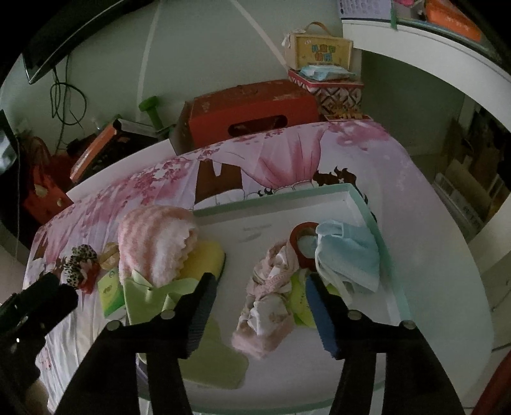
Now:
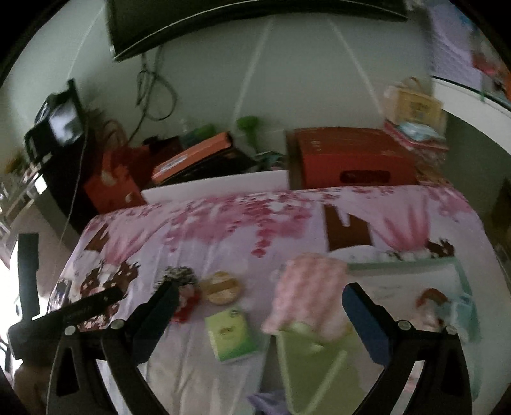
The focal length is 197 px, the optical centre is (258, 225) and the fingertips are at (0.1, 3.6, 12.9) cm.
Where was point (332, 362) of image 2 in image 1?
[163, 306]
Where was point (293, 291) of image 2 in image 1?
[122, 240]
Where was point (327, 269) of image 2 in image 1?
[148, 216]
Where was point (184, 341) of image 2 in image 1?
[92, 308]
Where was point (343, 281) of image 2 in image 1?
[159, 224]
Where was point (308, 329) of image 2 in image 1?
[139, 275]
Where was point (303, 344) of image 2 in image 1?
[141, 291]
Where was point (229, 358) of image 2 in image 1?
[109, 313]
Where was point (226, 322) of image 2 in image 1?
[107, 283]
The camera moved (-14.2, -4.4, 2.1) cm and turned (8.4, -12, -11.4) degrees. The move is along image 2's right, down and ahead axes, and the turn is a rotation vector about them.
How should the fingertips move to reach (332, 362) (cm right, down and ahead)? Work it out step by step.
Match in image 1: (163, 306)
Lens distortion: too large to triangulate
Depth by eye: about 14.3 cm
Right of the camera: about 7.0 cm
Down from the camera: about 13.0 cm
Offset = (right, down, depth) - fingertips = (7.0, 13.0, 14.3) - (0.1, 3.6, 12.9) = (6.9, 9.4, 1.4) cm
Between the fingers? no
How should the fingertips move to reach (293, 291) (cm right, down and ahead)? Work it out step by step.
Match in image 1: (122, 240)
Lens distortion: too large to triangulate
Depth by eye: about 17.6 cm
Right of the camera: about 3.2 cm
Down from the camera: about 6.2 cm
Offset = (right, down, depth) - fingertips = (3.2, 6.2, 17.6) - (0.1, 3.6, 12.9) = (3.1, 2.6, 4.7) cm
Between the fingers? no
